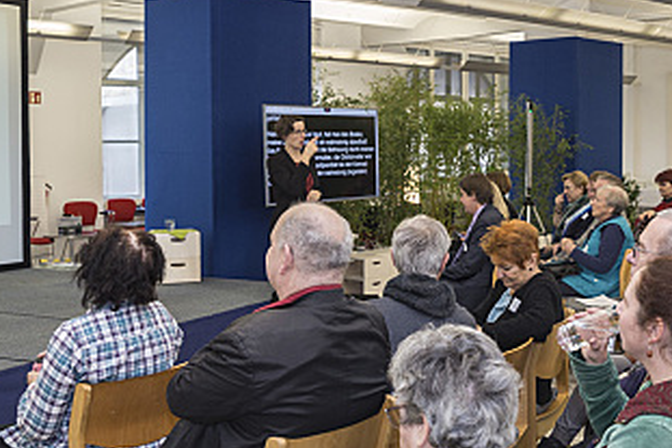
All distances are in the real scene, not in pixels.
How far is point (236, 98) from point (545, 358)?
18.1 ft

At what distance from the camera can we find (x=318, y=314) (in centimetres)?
261

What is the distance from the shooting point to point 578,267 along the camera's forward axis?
6514 millimetres

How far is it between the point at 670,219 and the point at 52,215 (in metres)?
13.1

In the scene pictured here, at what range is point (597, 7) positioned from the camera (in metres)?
14.7

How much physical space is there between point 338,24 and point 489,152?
5.82m

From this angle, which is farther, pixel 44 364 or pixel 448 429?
pixel 44 364

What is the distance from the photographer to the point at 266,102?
9.56 m

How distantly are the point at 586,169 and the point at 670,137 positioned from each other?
29.2ft

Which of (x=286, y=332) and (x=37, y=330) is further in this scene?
(x=37, y=330)

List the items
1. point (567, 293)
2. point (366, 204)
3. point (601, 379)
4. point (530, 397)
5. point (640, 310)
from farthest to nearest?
point (366, 204)
point (567, 293)
point (530, 397)
point (601, 379)
point (640, 310)

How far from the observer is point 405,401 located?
6.15 ft

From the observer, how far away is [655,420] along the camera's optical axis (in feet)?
6.74

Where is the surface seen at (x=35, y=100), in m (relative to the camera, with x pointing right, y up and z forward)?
(-4.21, 1.74, 14.46)

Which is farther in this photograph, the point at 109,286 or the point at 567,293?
the point at 567,293

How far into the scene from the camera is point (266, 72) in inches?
374

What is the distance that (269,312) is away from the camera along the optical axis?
2.62 meters

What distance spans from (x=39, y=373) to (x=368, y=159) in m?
7.01

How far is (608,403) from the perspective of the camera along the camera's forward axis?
2.83 m

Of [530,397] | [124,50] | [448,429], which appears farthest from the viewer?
[124,50]

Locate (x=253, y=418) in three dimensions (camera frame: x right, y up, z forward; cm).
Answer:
(-20, -49, 256)

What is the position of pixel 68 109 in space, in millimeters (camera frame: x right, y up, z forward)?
(-3927, 1692, 15071)

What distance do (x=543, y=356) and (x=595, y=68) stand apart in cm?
1148
